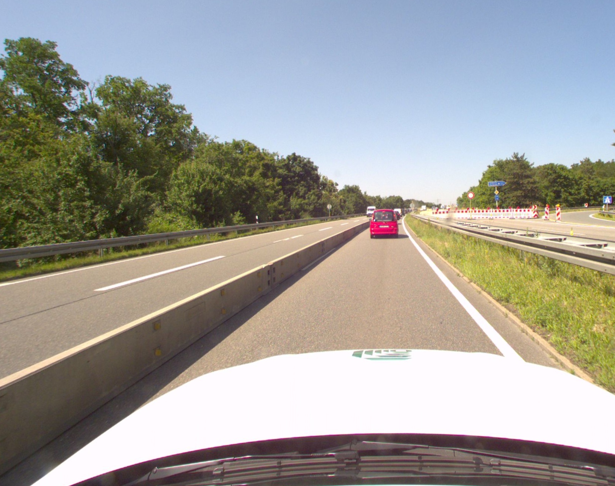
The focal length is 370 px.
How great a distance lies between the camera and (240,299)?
622cm

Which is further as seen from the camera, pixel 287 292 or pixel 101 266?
pixel 101 266

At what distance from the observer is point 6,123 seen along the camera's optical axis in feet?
94.9

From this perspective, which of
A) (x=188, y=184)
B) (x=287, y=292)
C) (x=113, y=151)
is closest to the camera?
(x=287, y=292)

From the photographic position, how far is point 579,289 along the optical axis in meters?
4.67

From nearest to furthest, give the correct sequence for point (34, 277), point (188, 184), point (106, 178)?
1. point (34, 277)
2. point (106, 178)
3. point (188, 184)

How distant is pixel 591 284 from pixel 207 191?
2817 cm

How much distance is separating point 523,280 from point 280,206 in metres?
44.4

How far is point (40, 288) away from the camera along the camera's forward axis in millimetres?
9391

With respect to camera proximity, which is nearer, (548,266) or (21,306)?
(548,266)

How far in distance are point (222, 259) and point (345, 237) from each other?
823 cm

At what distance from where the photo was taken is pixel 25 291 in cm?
918

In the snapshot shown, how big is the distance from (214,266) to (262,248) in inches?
221

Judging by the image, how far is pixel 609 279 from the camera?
4961 mm

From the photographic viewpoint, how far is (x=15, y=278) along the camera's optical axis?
35.9ft

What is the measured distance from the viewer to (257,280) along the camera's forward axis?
6.97 metres

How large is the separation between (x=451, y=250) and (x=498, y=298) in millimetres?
4887

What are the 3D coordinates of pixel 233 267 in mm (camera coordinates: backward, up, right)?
(-11052, -664, -1974)

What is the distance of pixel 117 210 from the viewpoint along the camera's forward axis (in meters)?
20.1

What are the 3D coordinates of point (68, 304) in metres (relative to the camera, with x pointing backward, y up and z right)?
(-7.47, -1.02, -4.05)

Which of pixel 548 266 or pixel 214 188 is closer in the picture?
pixel 548 266

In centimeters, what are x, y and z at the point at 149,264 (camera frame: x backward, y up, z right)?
(-1272, -62, -475)

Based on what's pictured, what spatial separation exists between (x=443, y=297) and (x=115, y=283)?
7481 mm
